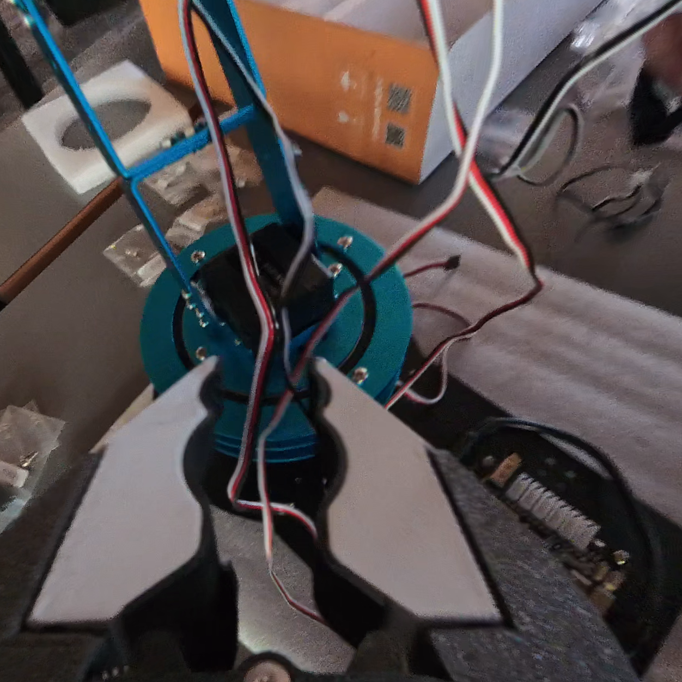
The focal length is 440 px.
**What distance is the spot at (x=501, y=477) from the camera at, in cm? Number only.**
19.9

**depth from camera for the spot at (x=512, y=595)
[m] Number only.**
0.066

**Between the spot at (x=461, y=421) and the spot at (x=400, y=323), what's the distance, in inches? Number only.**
3.2

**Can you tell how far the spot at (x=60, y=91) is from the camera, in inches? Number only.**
17.2

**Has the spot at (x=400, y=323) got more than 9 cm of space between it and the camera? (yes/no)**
yes

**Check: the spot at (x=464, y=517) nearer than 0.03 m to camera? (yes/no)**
no

